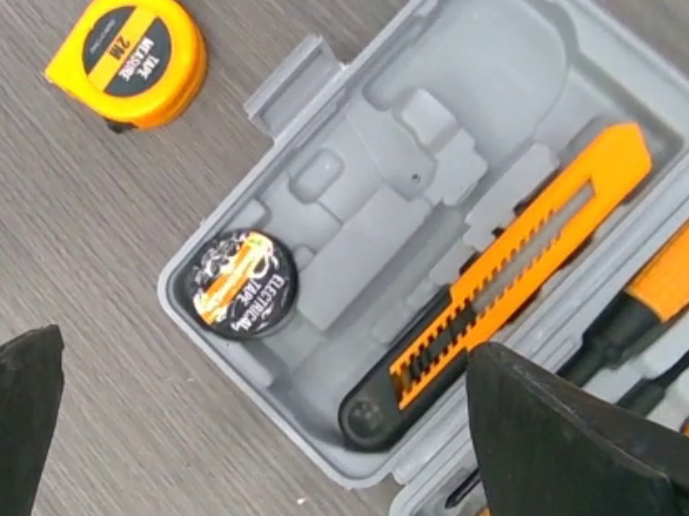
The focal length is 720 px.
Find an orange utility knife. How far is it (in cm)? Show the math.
Location: (586, 190)
Edge pixels: (347, 443), (641, 131)
Span in pixels = √((641 − 347)² + (443 − 131)²) = 429 px
Physical span ≈ 16.3 cm
Distance = focal length × physical span / span in pixels = 720 × 16.3 / 429 = 27.4 cm
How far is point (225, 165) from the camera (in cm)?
32.0
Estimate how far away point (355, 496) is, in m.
0.302
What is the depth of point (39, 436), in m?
0.138
